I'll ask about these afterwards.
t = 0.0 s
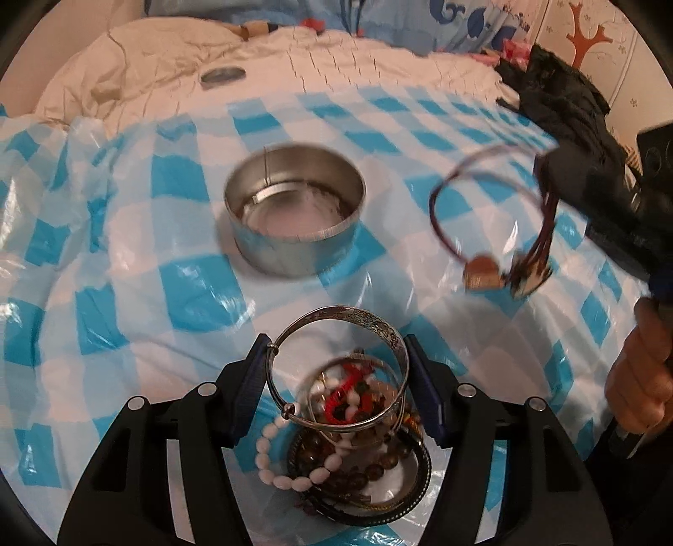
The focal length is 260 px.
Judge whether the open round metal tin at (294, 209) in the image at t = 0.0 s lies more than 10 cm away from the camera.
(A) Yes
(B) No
A

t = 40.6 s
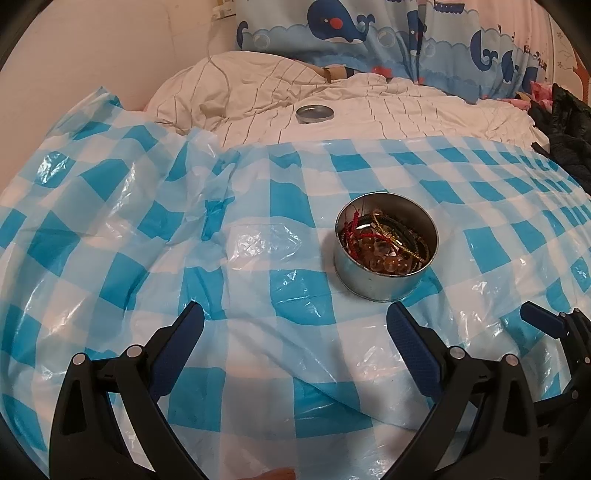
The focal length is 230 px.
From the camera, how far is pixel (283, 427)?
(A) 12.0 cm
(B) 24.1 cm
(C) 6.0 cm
A

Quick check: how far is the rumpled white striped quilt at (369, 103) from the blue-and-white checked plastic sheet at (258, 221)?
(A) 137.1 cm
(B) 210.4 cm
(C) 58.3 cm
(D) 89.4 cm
C

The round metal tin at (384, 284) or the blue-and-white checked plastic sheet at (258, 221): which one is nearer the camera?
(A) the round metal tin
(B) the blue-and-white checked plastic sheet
A

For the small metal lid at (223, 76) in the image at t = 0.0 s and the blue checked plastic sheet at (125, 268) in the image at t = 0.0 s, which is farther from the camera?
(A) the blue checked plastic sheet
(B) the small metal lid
B

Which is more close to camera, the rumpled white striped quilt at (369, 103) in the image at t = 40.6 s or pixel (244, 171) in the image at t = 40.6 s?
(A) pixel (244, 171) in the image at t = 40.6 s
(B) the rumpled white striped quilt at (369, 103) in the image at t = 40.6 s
A

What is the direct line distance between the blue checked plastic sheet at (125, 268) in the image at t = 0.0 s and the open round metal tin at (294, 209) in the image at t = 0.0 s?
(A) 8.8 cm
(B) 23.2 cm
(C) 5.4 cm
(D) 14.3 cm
D

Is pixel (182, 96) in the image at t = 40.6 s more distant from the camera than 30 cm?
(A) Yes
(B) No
A

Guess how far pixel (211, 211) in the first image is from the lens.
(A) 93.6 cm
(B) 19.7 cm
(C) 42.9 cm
B

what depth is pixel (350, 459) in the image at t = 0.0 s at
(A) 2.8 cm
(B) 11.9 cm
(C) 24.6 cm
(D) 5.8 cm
B

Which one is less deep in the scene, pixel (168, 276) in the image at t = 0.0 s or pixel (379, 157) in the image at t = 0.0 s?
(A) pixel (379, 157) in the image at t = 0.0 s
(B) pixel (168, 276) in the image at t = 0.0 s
B

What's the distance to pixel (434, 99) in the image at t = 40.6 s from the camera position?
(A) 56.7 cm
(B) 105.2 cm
A

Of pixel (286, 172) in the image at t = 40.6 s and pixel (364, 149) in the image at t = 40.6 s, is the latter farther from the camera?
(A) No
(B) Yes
B

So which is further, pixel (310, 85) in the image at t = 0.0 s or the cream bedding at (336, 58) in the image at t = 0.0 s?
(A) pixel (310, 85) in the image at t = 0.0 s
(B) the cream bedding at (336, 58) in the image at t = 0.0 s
B

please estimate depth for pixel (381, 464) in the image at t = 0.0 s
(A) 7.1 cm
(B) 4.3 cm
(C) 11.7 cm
C

